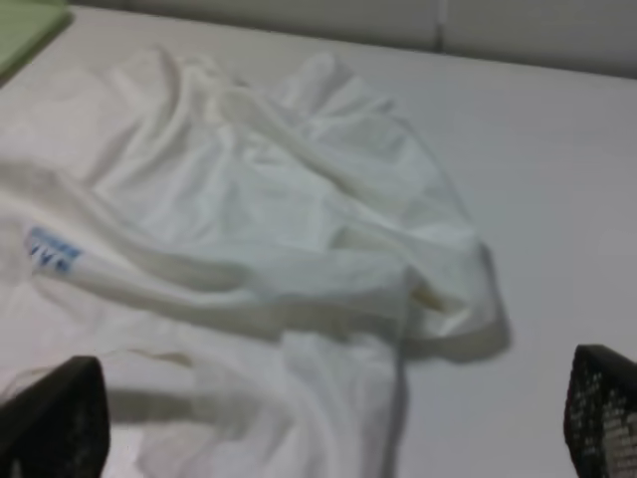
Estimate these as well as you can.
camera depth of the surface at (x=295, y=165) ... 51 cm
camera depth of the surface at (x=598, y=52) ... 65 cm
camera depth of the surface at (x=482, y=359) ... 42 cm
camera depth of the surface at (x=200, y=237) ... 46 cm
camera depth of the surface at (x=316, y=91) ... 60 cm
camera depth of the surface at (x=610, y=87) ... 64 cm
